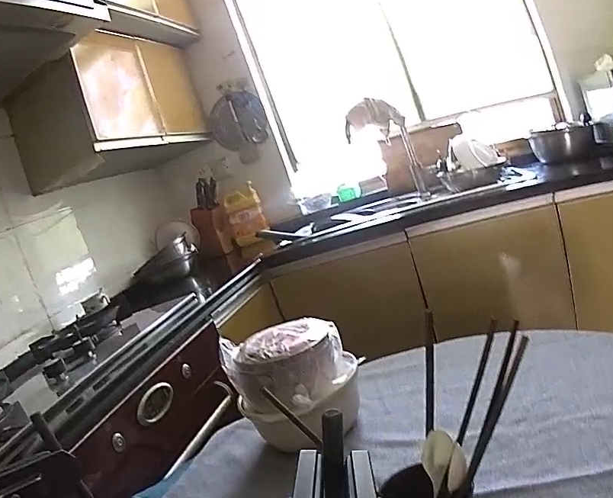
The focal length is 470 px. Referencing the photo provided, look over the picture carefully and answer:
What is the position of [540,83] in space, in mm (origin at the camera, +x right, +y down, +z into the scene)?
(898, -695, 1614)

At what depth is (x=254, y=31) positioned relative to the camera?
6.083 feet

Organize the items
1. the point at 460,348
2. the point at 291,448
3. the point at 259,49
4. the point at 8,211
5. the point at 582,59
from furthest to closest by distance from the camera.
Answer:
the point at 259,49, the point at 582,59, the point at 8,211, the point at 460,348, the point at 291,448

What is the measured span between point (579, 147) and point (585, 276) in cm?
51.4

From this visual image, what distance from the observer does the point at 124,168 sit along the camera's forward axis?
1.70 meters

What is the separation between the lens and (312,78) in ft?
6.06

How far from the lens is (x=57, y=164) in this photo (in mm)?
1267

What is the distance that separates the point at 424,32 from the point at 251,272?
3.890ft

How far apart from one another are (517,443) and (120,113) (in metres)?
1.37

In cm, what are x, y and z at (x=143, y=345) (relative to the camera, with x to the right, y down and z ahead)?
(-31.1, 17.5, 84.2)

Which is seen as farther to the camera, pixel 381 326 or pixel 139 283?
pixel 139 283

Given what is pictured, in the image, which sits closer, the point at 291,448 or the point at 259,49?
the point at 291,448

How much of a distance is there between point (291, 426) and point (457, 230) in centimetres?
81.8

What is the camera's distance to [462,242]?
122.1 cm

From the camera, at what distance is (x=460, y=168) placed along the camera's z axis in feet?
4.61

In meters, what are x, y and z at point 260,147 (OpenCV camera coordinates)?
(-0.188, -0.418, 1.888)

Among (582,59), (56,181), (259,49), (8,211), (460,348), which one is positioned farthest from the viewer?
(259,49)

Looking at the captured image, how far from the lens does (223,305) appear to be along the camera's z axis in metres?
1.10

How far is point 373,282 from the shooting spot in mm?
1307

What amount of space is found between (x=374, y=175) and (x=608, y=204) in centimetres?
97.0

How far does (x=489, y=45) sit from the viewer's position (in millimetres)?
1636

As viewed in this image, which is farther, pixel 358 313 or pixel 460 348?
pixel 358 313

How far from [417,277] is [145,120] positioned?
3.316 feet
